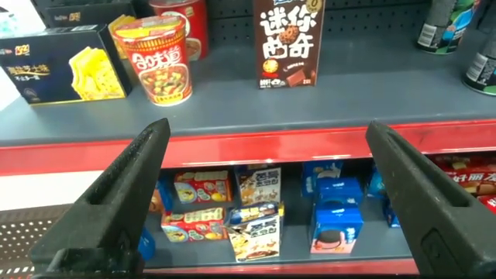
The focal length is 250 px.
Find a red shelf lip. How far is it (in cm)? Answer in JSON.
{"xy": [295, 146], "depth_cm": 32.6}
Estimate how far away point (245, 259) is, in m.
0.594
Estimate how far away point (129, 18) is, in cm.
46.5
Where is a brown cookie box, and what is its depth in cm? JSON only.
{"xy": [288, 19], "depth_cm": 32.6}
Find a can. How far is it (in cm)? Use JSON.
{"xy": [152, 37], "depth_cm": 30.0}
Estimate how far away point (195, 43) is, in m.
0.463
